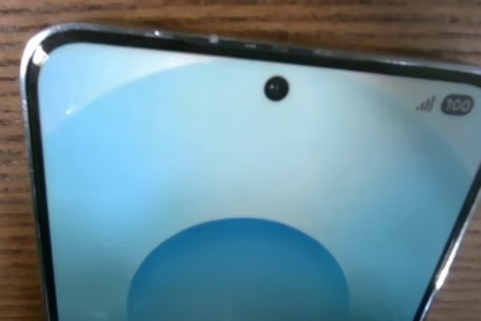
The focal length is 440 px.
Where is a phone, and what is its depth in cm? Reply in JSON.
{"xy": [259, 173], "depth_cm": 6.6}
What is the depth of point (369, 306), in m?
0.081
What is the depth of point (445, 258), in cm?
7.7
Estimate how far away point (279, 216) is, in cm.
7.0
